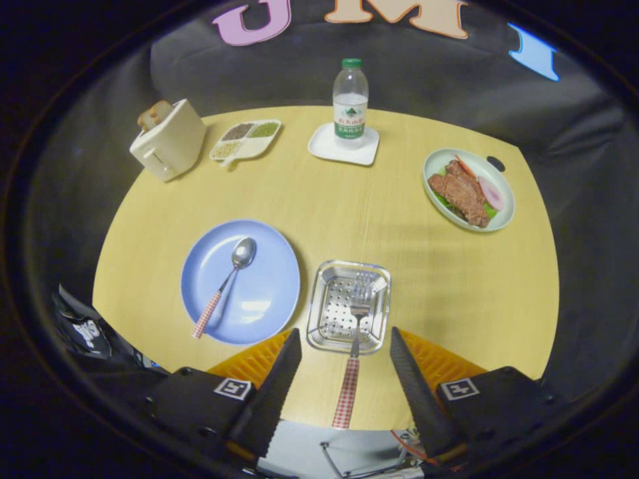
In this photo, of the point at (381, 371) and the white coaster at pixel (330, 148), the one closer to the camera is the point at (381, 371).
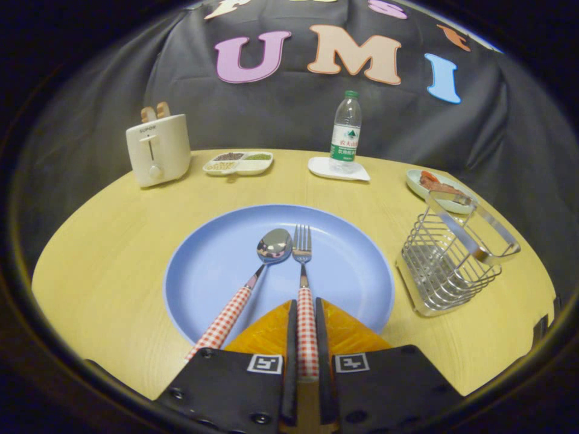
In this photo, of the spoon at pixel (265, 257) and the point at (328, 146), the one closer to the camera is the spoon at pixel (265, 257).
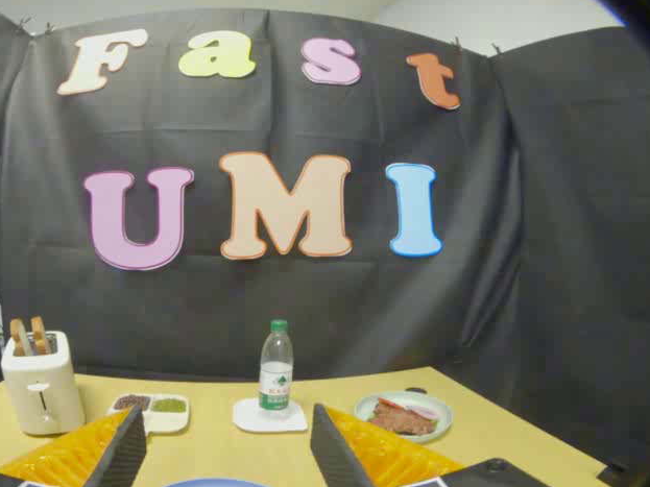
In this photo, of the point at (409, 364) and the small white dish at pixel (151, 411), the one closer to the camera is the small white dish at pixel (151, 411).
